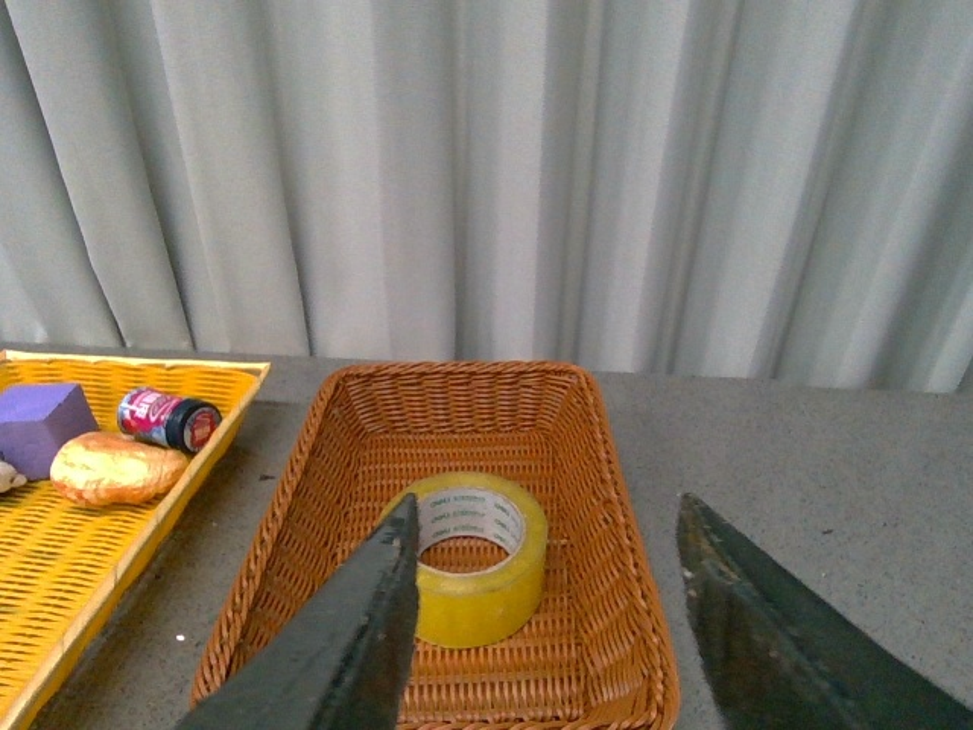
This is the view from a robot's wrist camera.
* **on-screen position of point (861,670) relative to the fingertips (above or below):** Below.
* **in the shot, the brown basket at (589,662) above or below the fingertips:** Below.
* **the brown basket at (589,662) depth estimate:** 35.5 centimeters.
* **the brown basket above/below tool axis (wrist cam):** Down: 25.6 centimeters.
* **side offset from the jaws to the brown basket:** Right: 5.2 centimeters.
